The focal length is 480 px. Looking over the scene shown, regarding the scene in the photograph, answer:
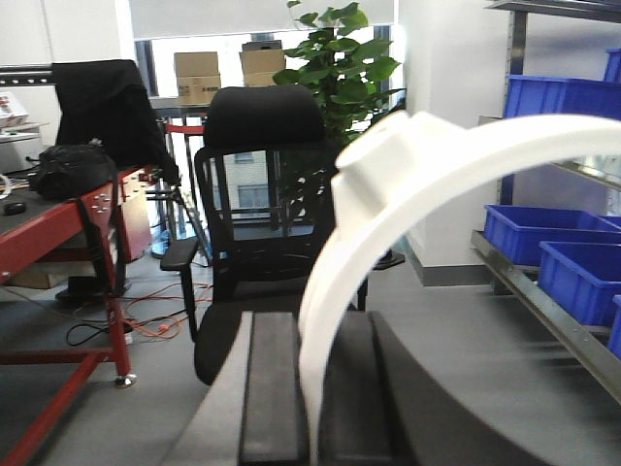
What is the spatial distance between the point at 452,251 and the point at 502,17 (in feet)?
3.577

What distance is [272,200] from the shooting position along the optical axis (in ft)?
5.483

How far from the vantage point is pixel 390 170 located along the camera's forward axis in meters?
0.084

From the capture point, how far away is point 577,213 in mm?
2122

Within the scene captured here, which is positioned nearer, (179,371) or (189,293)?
(189,293)

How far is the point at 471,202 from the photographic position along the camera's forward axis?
229.6 centimetres

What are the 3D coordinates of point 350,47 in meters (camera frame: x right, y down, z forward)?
(0.228, -0.933, 2.647)

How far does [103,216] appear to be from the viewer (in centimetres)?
173.4

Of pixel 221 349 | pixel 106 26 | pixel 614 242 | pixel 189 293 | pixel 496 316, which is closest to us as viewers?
pixel 221 349

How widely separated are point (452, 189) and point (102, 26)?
3.329m

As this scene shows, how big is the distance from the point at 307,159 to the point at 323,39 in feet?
4.219

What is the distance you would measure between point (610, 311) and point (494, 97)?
1.115 meters

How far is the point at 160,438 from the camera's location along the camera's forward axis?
5.146 feet

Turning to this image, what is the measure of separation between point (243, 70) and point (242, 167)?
51.60 inches

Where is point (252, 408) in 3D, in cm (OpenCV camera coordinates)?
(-0.9, 3.1, 7.8)

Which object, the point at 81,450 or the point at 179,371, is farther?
the point at 179,371

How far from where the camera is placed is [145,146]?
209.5cm

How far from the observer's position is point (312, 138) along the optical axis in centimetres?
166.1

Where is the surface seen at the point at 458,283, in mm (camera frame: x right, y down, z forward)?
(761, 341, 2460)

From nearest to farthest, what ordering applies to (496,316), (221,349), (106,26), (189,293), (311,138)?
(221,349)
(189,293)
(311,138)
(496,316)
(106,26)

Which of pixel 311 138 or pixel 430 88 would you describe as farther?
pixel 430 88

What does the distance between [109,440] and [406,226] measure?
1.795 m

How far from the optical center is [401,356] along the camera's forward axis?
87mm
